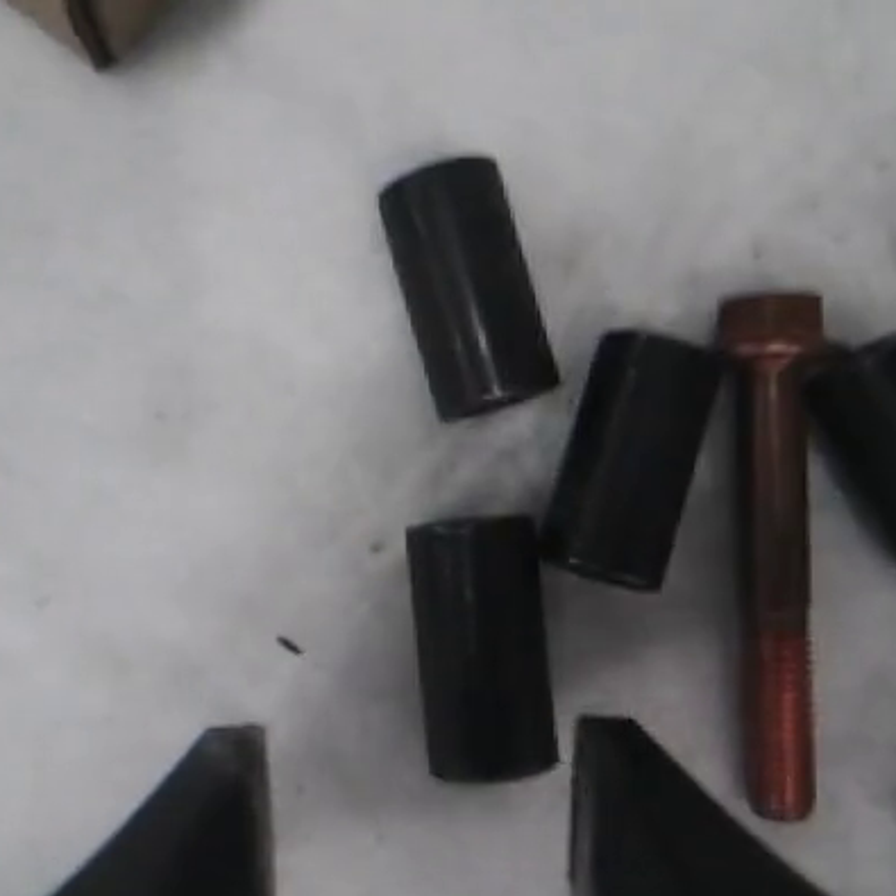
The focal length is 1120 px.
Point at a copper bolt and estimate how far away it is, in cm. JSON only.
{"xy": [770, 547], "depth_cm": 17.0}
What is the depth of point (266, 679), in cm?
17.0
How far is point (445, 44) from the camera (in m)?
0.19
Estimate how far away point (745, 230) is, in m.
0.19
